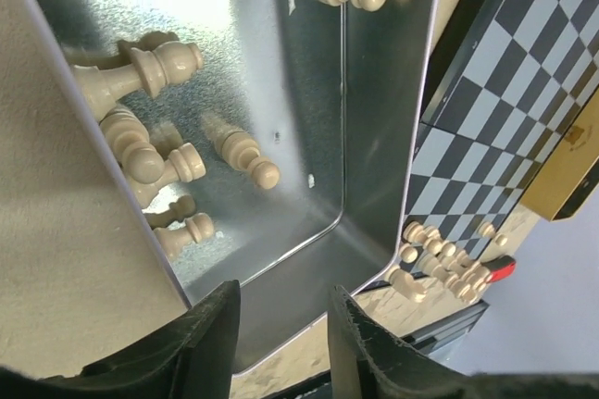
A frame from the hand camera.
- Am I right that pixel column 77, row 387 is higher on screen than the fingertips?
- no
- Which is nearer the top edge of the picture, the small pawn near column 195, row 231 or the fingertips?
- the small pawn near column 195, row 231
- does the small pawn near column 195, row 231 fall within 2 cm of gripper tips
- no
